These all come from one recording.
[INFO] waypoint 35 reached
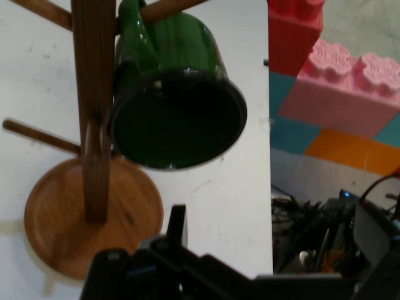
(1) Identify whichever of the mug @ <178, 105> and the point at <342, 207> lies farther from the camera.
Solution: The point at <342, 207>
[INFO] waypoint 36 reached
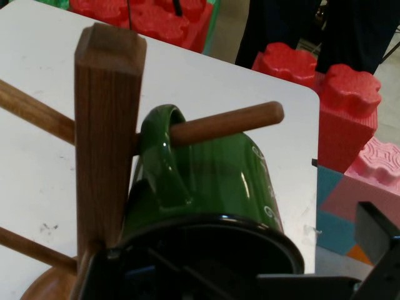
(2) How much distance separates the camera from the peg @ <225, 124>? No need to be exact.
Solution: 15cm
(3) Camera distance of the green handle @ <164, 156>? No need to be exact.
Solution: 15cm
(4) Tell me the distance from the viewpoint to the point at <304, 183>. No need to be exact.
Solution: 54cm
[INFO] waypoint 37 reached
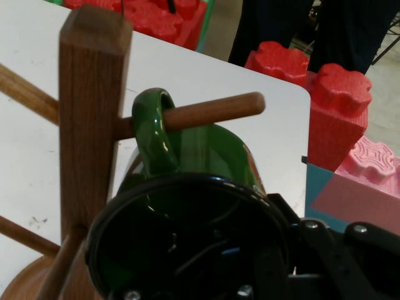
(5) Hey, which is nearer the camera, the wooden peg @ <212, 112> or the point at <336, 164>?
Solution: The wooden peg @ <212, 112>
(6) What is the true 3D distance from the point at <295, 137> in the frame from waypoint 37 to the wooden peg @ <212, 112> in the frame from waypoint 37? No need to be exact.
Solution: 49cm
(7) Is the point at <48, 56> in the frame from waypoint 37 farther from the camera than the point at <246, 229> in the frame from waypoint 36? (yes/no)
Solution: Yes
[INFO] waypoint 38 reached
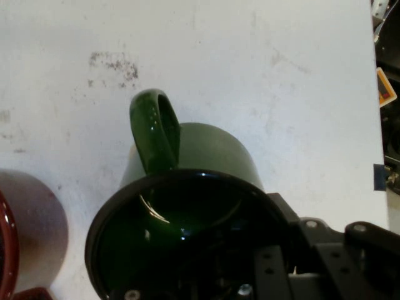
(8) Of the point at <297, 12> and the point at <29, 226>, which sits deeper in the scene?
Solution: The point at <297, 12>
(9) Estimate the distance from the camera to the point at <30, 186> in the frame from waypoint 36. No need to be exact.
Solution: 46cm
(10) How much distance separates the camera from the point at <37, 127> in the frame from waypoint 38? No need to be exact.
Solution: 27cm
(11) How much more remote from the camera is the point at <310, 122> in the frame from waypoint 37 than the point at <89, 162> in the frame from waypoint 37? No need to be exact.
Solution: 68cm
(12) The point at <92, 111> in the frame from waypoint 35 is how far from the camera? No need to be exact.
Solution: 25cm
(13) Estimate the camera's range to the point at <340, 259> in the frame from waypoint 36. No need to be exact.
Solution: 113cm
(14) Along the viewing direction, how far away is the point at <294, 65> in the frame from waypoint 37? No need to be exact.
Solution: 82cm
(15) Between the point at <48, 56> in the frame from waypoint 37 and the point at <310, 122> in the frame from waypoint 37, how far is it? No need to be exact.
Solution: 54cm
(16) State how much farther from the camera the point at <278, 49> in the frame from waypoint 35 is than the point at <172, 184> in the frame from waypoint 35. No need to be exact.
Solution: 44cm
